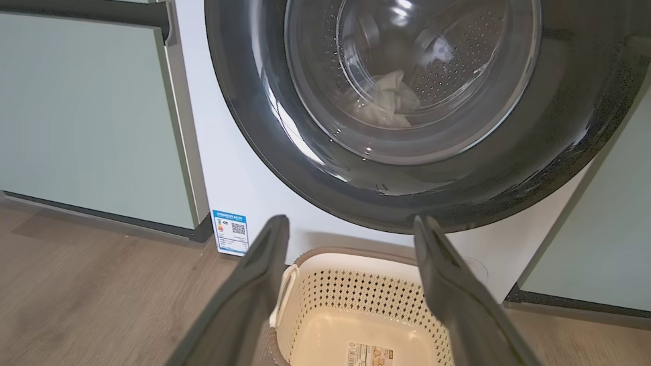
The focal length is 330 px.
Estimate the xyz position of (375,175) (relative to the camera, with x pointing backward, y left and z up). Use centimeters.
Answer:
(-47.7, -7.4, 1.1)

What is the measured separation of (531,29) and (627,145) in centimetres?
22.6

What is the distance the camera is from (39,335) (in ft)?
1.889

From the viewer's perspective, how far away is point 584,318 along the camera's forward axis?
0.637 m

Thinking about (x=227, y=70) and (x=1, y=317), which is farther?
(x=1, y=317)

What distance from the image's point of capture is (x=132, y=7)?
17.54 inches

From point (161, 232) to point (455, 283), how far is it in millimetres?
801

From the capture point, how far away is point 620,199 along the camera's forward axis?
0.445m

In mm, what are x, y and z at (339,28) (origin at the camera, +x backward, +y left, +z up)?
(-422, -19, 199)

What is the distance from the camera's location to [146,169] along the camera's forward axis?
1.980 feet

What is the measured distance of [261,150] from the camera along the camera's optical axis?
1.612 feet

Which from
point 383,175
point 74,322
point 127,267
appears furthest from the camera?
point 127,267

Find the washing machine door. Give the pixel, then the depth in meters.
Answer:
[409, 72], 0.425 meters

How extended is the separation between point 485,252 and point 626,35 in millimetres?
376

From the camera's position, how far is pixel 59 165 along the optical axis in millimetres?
646

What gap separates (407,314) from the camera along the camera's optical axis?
0.601 metres

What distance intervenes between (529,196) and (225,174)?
0.464 meters

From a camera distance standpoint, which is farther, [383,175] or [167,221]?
[167,221]
